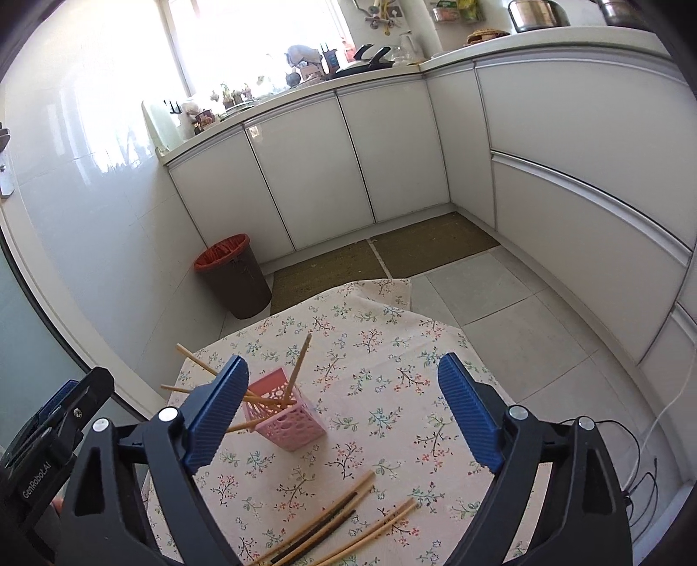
> depth from camera for the point at (x=347, y=115)
Use inches. Roughly is fine.
37
> I'd like to know the distance between the point at (x=133, y=381) and the point at (x=331, y=233). Use inches. Roughly is fine.
41
> Depth estimate for the point at (x=312, y=502), please. Use inches. Roughly is fine.
10
